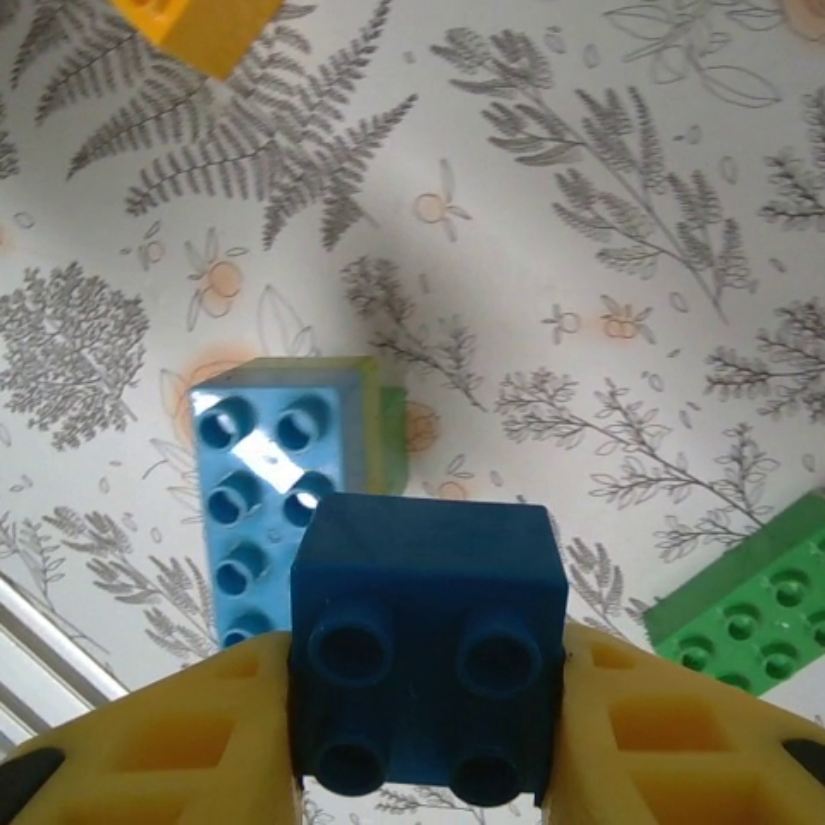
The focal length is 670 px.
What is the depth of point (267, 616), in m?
0.145
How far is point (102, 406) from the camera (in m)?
0.225
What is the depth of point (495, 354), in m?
0.201
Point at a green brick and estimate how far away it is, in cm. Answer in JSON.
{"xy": [801, 585], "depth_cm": 18.0}
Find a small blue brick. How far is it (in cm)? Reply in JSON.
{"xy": [430, 602], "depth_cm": 7.5}
